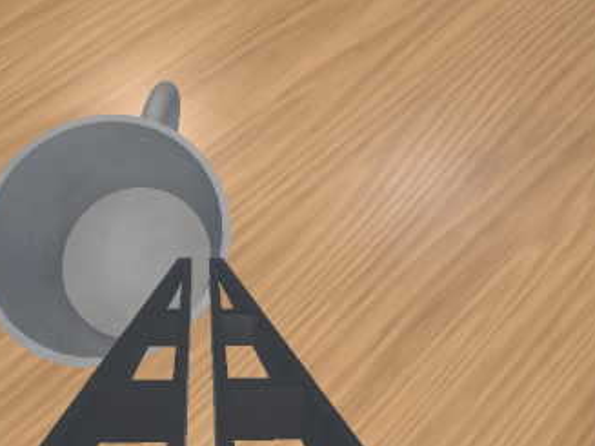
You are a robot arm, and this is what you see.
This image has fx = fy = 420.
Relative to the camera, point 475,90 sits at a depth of 0.310 m.
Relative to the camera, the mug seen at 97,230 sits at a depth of 0.225 m.
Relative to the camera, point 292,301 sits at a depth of 0.250 m.
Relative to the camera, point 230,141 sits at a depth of 0.259 m.
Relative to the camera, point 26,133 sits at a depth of 0.227 m.
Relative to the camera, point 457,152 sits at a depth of 0.295 m.
